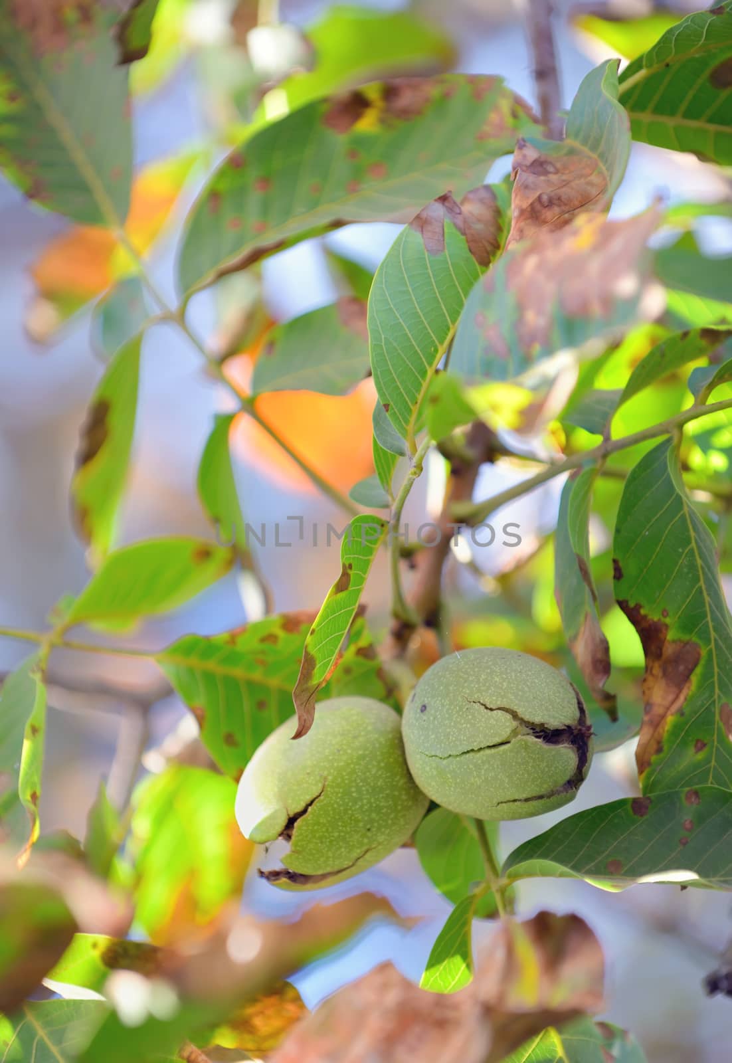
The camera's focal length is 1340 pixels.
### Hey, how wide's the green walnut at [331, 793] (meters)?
0.046 meters wide.

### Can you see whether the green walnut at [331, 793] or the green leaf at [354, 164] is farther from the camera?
Farther: the green leaf

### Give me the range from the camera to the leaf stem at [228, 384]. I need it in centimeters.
Roughly 36.5 centimeters.

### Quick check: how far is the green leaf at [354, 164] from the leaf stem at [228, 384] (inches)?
Just about 2.7 inches.

